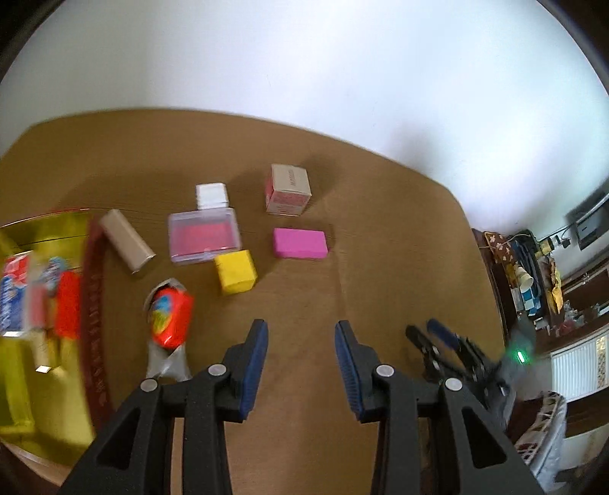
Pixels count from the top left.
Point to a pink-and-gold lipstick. I can't answer that: there isn't a pink-and-gold lipstick in the photo.
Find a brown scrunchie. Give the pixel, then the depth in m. I don't see a brown scrunchie.
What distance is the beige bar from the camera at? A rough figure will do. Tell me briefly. Maybe 0.20 metres.
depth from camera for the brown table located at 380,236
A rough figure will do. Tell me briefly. Estimated at 0.35 metres.
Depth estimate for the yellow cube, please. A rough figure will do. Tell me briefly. Its depth is about 0.22 metres.
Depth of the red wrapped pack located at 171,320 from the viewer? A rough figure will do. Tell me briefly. Close to 0.16 metres.
